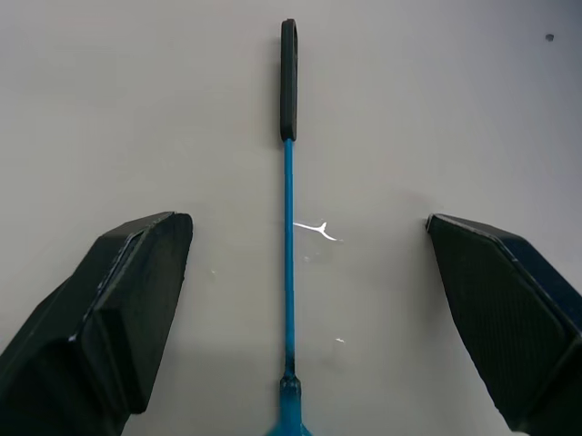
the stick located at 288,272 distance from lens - 4 inches
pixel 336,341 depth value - 4 inches
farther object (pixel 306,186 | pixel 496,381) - pixel 306,186
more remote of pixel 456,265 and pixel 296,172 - pixel 296,172
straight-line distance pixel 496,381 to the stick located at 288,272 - 2 inches
